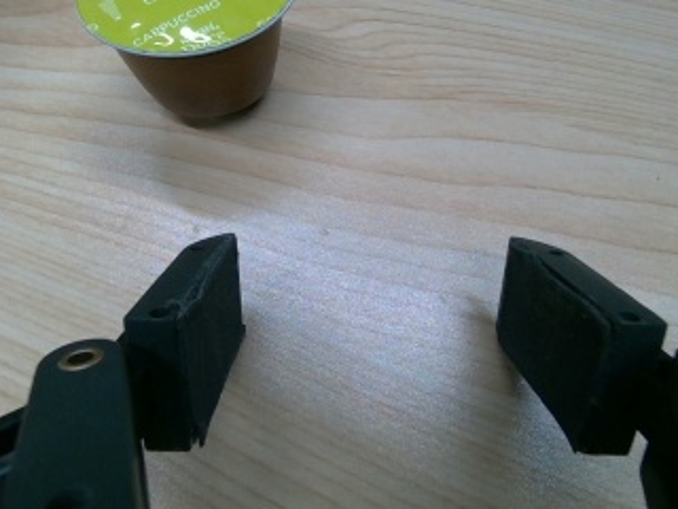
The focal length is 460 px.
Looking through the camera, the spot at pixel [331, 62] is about 6 inches away.
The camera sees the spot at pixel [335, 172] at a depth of 5 inches.
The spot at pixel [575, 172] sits 5 inches from the camera.
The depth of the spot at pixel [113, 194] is 5 inches.
